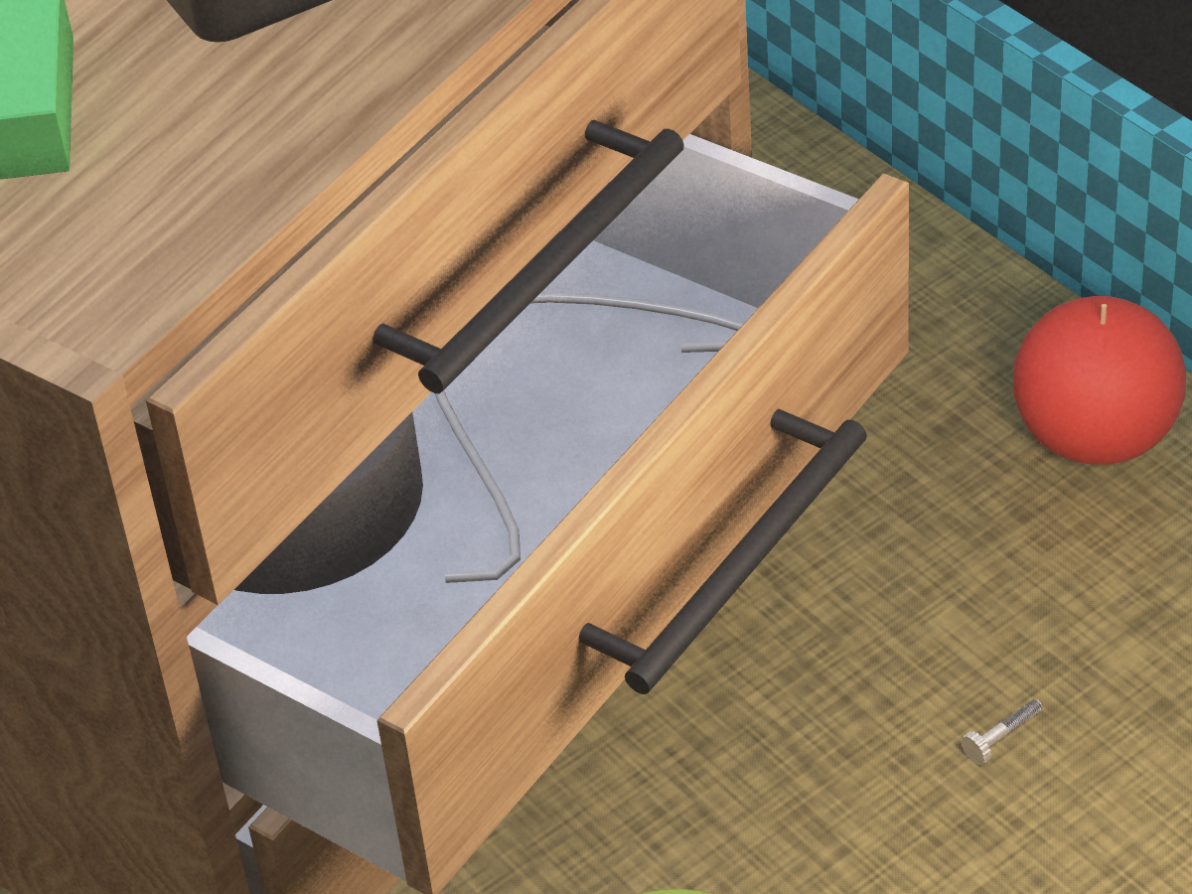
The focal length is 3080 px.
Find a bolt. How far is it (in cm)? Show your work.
Position in the image: (983, 742)
Edges: (966, 755), (1038, 701)
Span in the image = √((1038 - 966)² + (755 - 701)²) = 90 px
Actual span ≈ 4.0 cm
Distance from the camera = focal length · actual span / span in the image = 3080 · 4.0 / 90 = 136.9 cm
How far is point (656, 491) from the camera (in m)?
1.137
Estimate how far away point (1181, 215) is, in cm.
143.2
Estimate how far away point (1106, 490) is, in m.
1.405
